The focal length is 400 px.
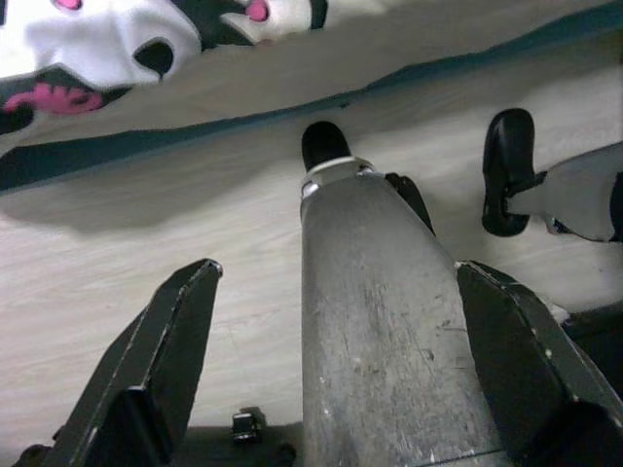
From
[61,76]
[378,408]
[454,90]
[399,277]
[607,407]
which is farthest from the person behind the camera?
[454,90]

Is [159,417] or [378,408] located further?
[378,408]

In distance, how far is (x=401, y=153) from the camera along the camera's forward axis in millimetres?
599

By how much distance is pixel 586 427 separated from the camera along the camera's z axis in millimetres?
66

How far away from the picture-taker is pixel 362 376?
4.87 inches

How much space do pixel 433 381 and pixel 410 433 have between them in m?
0.02

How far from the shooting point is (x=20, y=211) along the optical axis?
614 millimetres

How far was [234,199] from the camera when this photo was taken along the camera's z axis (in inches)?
23.97

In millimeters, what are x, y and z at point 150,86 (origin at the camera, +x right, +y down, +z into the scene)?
(-93, -82, 223)

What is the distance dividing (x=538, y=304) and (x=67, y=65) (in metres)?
0.22

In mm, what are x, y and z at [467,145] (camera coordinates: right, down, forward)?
(234, -131, 601)

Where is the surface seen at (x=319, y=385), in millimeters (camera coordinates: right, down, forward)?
(2, 52, 132)

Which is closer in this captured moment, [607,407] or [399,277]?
[607,407]

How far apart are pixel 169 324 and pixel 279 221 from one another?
21.35 inches

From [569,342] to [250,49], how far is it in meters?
0.20

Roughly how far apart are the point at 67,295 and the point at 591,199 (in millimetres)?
732

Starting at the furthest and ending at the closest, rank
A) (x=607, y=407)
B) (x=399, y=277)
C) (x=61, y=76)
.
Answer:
(x=61, y=76), (x=399, y=277), (x=607, y=407)

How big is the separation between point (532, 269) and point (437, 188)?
217 millimetres

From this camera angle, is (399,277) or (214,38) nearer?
(399,277)

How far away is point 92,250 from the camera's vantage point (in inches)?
24.70

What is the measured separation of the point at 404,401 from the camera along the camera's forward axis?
0.11 m

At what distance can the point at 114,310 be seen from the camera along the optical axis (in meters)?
0.65

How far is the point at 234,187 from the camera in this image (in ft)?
1.98
